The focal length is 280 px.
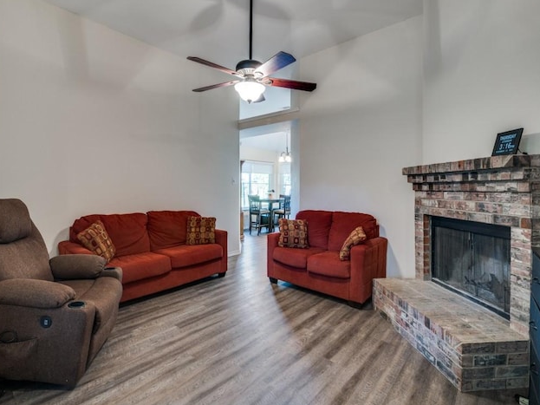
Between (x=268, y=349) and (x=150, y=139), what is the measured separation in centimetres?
319

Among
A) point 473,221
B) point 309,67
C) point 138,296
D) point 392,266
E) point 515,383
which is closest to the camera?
point 515,383

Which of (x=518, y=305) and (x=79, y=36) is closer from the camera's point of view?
(x=518, y=305)

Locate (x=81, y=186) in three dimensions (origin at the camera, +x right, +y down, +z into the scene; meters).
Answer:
(-2.21, -0.19, 3.31)

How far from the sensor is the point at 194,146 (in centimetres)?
458

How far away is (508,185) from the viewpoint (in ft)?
6.54

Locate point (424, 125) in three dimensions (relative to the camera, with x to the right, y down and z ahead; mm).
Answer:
(1678, -840, 3076)

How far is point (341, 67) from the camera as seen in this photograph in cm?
407

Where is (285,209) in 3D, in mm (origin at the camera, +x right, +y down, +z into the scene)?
(470, 207, 8535)

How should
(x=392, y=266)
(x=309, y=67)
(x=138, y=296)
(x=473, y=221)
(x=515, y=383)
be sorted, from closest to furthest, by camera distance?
(x=515, y=383) → (x=473, y=221) → (x=138, y=296) → (x=392, y=266) → (x=309, y=67)

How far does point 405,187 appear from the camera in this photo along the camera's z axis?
354cm

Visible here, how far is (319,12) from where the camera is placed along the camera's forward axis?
327cm

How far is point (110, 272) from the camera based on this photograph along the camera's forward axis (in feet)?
8.04

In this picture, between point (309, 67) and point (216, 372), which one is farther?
point (309, 67)

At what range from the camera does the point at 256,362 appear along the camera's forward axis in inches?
80.7

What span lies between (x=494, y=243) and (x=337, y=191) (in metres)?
2.13

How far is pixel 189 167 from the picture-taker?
452 cm

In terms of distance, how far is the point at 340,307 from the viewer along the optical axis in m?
3.02

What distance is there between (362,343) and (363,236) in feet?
3.53

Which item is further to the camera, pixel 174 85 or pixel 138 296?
pixel 174 85

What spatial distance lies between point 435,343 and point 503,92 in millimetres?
1938

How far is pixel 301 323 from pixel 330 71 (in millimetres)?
3494

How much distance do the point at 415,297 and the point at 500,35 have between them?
2189mm
